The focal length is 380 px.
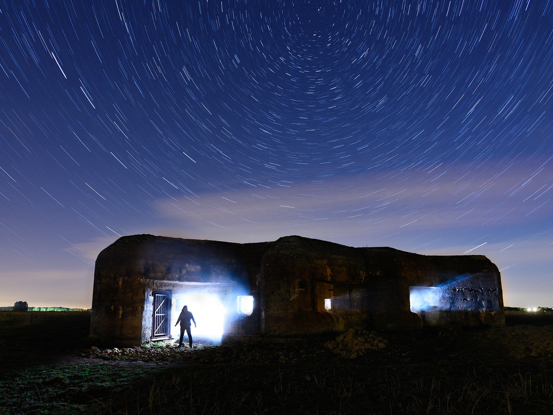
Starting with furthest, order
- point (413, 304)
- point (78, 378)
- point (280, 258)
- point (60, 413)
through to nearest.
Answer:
point (413, 304), point (280, 258), point (78, 378), point (60, 413)

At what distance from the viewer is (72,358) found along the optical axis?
11.1 m

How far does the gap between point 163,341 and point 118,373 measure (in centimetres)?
634

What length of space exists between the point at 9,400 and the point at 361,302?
38.0 ft

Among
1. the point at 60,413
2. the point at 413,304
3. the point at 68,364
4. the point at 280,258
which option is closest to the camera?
the point at 60,413

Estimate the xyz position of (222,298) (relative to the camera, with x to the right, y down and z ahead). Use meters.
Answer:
(-2.26, 3.82, 15.88)

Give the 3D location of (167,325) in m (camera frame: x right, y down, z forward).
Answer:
(-4.53, 4.96, 15.91)

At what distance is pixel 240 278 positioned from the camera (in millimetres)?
16029

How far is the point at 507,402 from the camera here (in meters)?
5.76

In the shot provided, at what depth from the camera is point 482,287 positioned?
1695 centimetres

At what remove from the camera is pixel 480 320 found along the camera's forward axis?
651 inches

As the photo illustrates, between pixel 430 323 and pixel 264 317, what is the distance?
25.4 ft

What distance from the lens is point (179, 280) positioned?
48.8 ft

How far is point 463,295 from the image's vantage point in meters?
16.8

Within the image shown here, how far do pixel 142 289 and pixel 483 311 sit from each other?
47.9ft

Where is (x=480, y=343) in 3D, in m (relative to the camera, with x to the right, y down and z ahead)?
(6.82, 4.57, 12.37)

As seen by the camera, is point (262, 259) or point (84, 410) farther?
point (262, 259)

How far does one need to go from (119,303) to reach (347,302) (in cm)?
860

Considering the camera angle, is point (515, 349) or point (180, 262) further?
point (180, 262)

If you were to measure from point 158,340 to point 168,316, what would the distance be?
4.54ft

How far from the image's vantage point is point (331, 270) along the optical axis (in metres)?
14.7

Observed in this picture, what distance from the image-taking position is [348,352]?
10.9 metres

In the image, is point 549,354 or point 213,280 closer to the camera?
point 549,354
